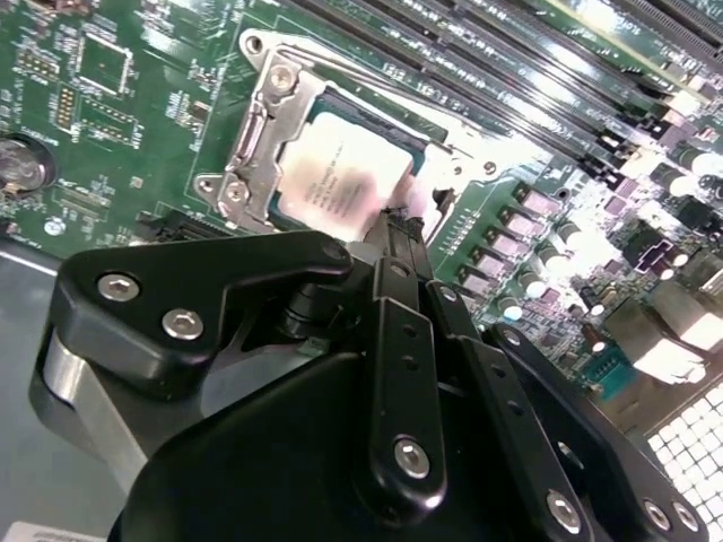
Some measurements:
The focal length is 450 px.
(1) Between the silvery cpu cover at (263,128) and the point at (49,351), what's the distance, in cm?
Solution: 10.6
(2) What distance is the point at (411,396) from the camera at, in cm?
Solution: 7.5
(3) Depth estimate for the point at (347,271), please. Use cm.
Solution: 11.1
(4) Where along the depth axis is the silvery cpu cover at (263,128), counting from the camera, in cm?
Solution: 15.7
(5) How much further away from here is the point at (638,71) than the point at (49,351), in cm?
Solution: 7.2
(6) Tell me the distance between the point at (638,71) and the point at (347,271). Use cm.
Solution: 12.1
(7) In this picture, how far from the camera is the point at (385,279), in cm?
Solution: 11.4
